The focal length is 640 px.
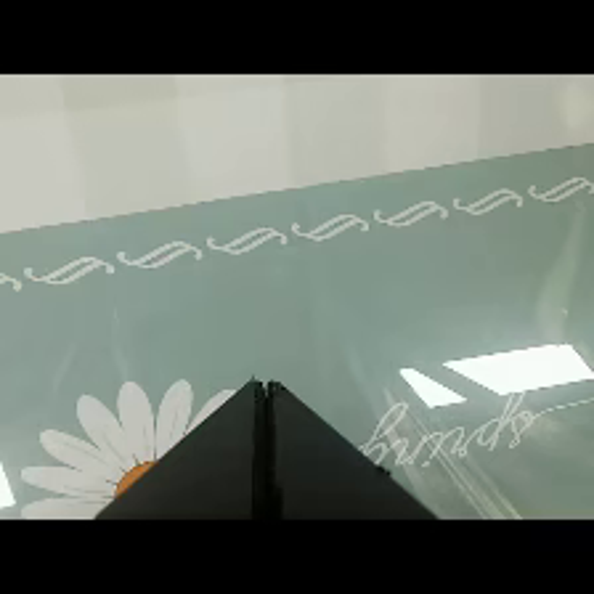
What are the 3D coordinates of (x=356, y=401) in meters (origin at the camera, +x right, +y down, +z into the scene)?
(0.037, 0.044, 0.298)

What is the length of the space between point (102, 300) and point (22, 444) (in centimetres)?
7.4

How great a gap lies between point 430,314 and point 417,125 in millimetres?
84

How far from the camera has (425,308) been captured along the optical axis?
288mm

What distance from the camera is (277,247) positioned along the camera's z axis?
0.263 m

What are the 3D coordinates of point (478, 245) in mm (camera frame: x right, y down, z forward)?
(89, -27, 282)

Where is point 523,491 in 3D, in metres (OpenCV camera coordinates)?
(0.133, 0.099, 0.342)

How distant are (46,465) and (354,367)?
0.143 metres

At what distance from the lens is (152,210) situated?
247 millimetres

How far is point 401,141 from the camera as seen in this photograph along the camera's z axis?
257 mm

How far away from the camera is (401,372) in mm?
298

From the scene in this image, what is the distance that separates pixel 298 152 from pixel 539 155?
10.6 cm

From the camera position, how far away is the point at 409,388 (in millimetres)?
302

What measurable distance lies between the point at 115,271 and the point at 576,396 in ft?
0.778

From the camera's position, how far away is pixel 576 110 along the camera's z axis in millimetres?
268

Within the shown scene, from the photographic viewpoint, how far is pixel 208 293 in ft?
0.867

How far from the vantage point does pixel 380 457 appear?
314mm

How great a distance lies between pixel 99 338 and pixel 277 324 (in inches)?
2.93
